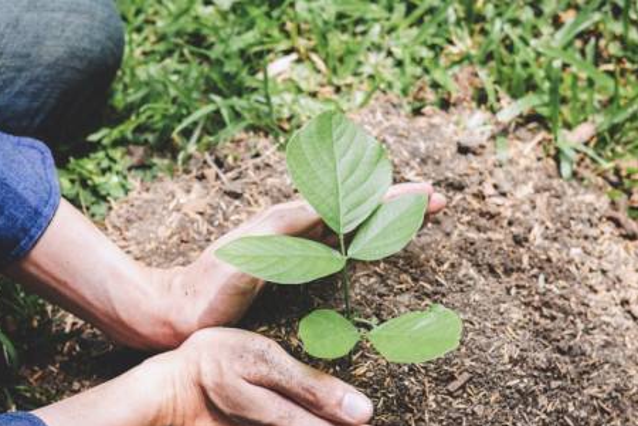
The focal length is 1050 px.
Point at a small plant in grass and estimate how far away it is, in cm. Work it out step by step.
Position in the image: (377, 236)
Edge pixels: (306, 125), (392, 361)
Apparent span = sqrt((392 - 306)^2 + (361 - 125)^2) = 251 px
True span ≈ 14.5 cm
Distance = focal length * true span / apparent span = 1050 * 14.5 / 251 = 60.7 cm
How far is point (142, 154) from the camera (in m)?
0.81
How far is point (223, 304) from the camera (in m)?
0.67
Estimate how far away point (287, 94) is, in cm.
81.0
